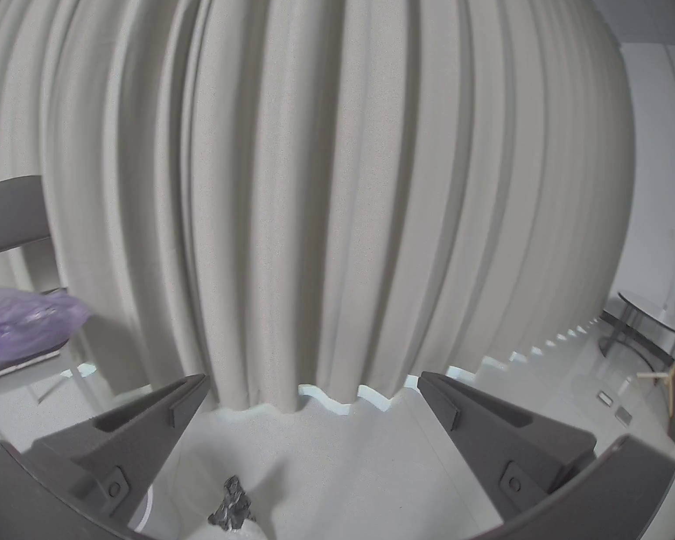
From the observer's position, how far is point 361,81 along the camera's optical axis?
0.42 m

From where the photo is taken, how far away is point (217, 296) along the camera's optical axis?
483 millimetres

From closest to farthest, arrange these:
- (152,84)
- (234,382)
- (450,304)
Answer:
(152,84)
(234,382)
(450,304)

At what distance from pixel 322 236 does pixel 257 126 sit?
0.31m

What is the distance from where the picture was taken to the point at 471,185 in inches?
23.07

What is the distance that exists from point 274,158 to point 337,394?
0.73m

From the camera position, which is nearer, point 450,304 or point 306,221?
point 306,221

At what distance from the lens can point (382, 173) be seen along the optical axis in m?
0.48

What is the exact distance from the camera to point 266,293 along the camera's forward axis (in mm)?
531

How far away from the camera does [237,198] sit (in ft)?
1.45

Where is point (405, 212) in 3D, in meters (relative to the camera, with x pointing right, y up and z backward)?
(0.182, 0.152, -0.586)

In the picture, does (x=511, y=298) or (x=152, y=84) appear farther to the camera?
(x=511, y=298)

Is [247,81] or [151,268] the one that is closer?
[247,81]

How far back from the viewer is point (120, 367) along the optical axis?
1.726 ft

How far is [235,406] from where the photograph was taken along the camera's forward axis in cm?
62.9

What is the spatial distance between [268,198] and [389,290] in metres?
0.41

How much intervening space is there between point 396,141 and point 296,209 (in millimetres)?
264

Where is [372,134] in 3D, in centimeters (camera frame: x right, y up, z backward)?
(8.4, 30.0, -45.9)

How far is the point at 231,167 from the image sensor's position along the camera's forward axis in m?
0.41

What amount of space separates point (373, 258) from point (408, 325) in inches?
9.99

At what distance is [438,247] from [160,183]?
663 mm

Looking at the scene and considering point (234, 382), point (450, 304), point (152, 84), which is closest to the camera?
point (152, 84)

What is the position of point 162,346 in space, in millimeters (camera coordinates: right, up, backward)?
(-507, -229, -529)
